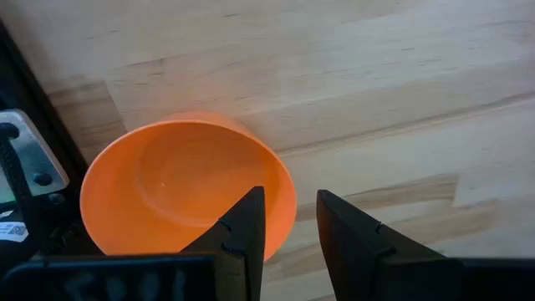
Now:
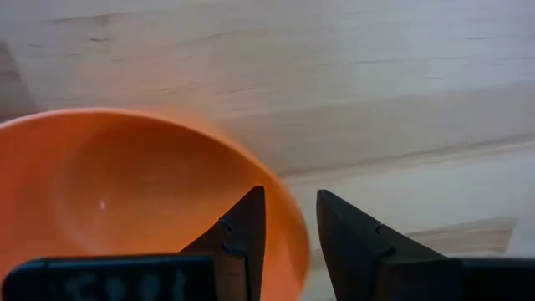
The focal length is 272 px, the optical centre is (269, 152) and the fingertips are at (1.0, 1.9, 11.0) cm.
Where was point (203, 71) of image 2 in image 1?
[224, 86]
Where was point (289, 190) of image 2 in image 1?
[287, 162]
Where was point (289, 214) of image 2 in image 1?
[285, 181]
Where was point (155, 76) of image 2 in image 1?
[193, 92]
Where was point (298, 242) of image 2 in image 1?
[294, 197]
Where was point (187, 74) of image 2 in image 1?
[213, 89]
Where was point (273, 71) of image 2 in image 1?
[271, 82]
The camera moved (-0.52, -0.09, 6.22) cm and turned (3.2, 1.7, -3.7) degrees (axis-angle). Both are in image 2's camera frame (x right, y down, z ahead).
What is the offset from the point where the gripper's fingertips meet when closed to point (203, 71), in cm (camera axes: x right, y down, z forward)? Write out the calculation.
Same point in image 1: (224, 86)
Lens distortion: small
Corrected for the turn = (224, 86) rotated by (-3.2, -1.7, 3.7) degrees = (220, 99)
Shift in y = 99 - 71 = 28 px
Pixels from centre = 99 - 152 = -53 px
Depth = (focal length * move down - pixels from centre * move ahead) / shift = (272 * (-0.09) - (-53) * 6.22) / 28 = (-24.48 - (-329.66)) / 28 = 305.18 / 28 = 10.9 cm
Right of the camera = (x - centre x) * depth / focal length = (203 - 269) * 10.9 / 272 = -2.6 cm
Down from the camera = (y - centre y) * depth / focal length = (71 - 152) * 10.9 / 272 = -3.2 cm
From the fingertips = (right, down, depth) - fingertips = (-2.6, -3.2, 10.9) - (1.0, 1.9, 11.0) = (-3.6, -5.1, -0.1) cm
Would the fingertips close on that exact spot? no
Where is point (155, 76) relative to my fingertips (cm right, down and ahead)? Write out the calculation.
Same point in image 1: (193, 92)
Lens distortion: small
Corrected for the turn = (193, 92) rotated by (-3.2, -1.7, 3.7) degrees = (189, 102)
Shift in x = 189 - 155 = 34 px
Pixels from centre = 189 - 269 = -80 px
Depth = (focal length * move right - pixels from centre * move ahead) / shift = (272 * (-0.52) - (-80) * 6.22) / 34 = (-141.44 - (-497.6)) / 34 = 356.16 / 34 = 10.5 cm
Right of the camera = (x - centre x) * depth / focal length = (155 - 269) * 10.5 / 272 = -4.4 cm
Down from the camera = (y - centre y) * depth / focal length = (76 - 152) * 10.5 / 272 = -2.9 cm
From the fingertips = (right, down, depth) - fingertips = (-4.4, -2.9, 10.5) - (1.0, 1.9, 11.0) = (-5.4, -4.8, -0.5) cm
Would the fingertips close on that exact spot? no
